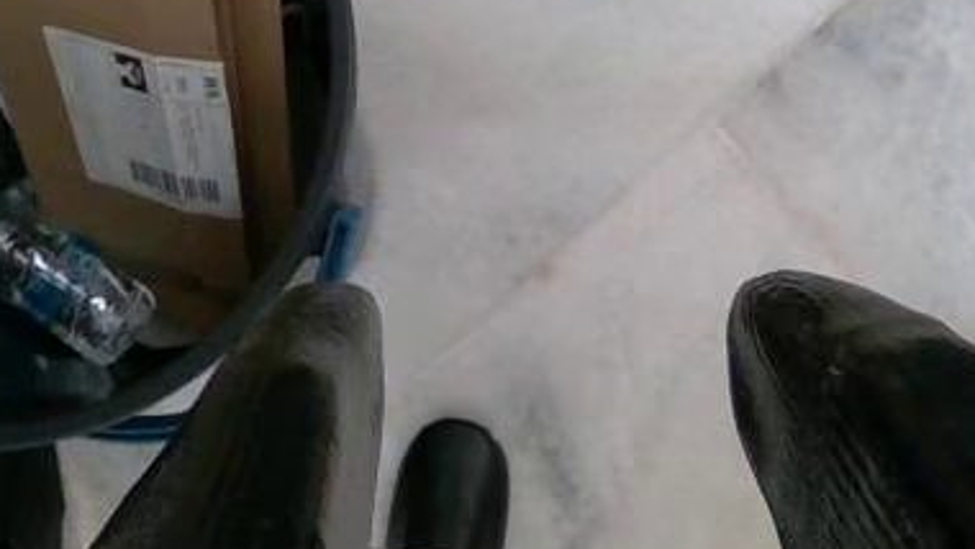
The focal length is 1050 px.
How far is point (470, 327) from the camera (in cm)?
66.7
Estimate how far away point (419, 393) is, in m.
0.667
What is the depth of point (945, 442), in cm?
6.4
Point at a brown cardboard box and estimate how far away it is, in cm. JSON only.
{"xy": [106, 47], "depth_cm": 47.5}
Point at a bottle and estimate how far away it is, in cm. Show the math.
Position in the image: (37, 265)
Opposite edges: (6, 300), (59, 231)
Apparent size = sqrt((59 - 6)^2 + (300 - 231)^2) = 87 px
Actual size: about 4.6 cm
Depth = focal length * actual size / apparent size = 1050 * 4.6 / 87 = 55.5 cm
